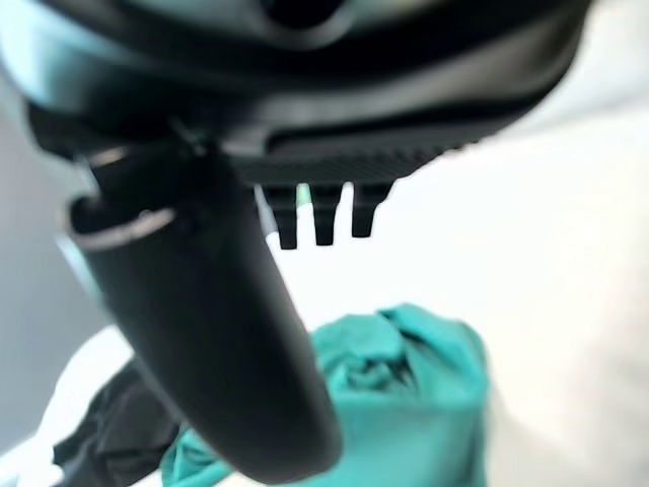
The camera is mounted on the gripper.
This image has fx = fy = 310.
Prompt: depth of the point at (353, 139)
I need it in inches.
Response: Approximately 2.4 inches

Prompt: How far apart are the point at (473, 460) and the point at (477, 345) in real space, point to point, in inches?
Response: Approximately 3.7 inches

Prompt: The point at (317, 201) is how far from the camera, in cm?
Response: Approximately 13.8 centimeters

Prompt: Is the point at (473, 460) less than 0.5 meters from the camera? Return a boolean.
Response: True

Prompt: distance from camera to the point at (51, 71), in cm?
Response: Approximately 4.4 centimeters

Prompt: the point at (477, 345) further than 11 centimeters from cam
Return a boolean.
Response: True

